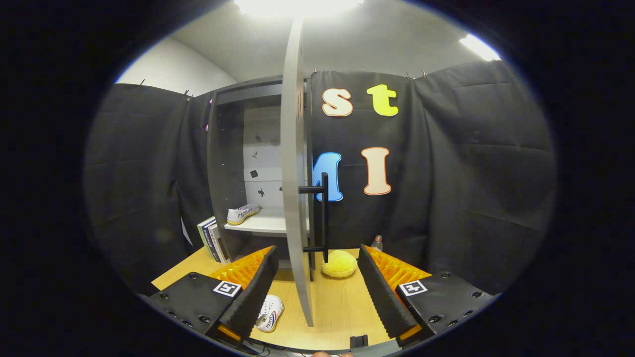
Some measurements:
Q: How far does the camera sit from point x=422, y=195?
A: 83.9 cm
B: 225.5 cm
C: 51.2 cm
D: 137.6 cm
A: A
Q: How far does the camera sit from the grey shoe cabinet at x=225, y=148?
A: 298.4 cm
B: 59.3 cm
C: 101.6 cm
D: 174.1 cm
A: B
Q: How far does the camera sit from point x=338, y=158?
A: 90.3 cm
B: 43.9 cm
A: A
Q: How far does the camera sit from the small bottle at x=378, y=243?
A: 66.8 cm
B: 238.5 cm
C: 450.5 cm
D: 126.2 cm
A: A
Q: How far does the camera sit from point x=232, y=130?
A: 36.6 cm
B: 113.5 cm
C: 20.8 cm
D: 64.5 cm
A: D
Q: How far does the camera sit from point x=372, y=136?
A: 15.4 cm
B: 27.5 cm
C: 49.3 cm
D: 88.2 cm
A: D
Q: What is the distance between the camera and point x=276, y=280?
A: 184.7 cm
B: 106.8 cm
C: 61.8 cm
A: C
